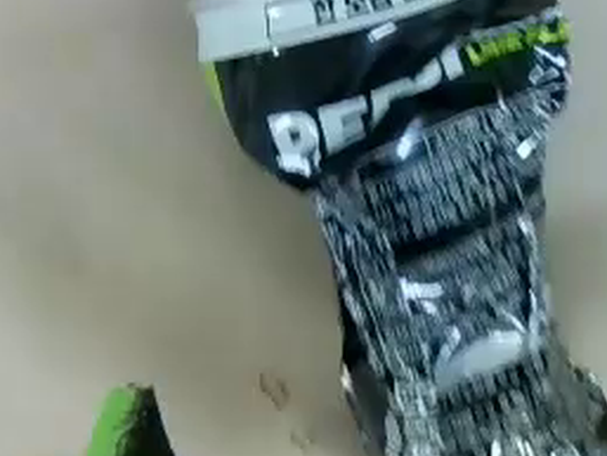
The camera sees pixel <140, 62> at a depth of 16.7 centimeters.
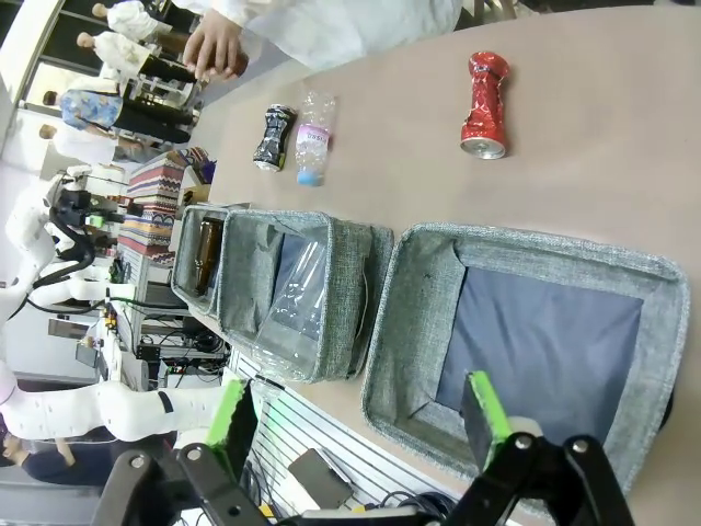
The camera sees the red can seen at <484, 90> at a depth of 40.2 centimeters.
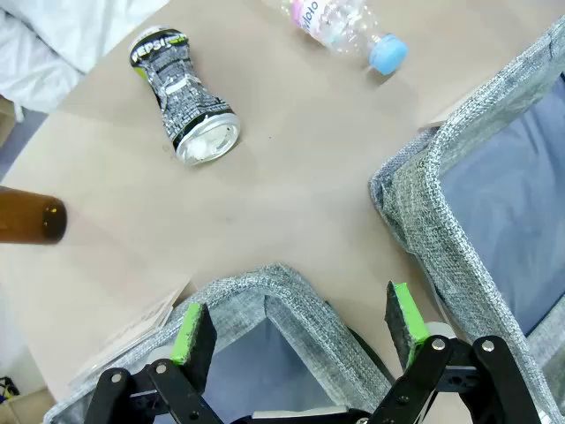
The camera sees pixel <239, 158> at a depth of 26.5 centimeters.
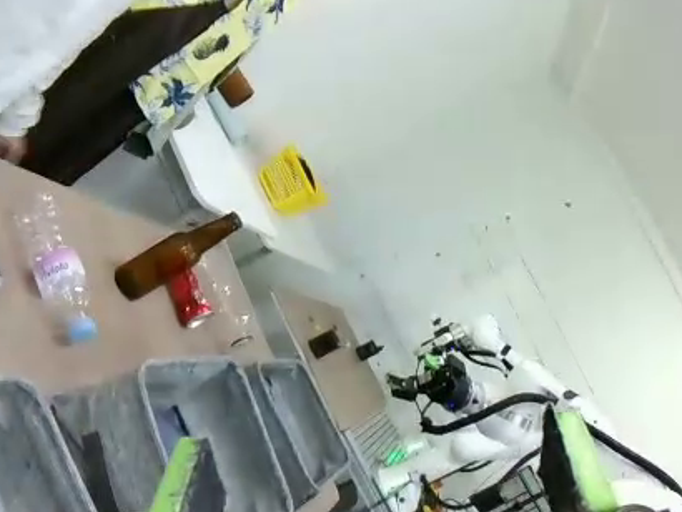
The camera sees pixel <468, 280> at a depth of 330.5 centimeters.
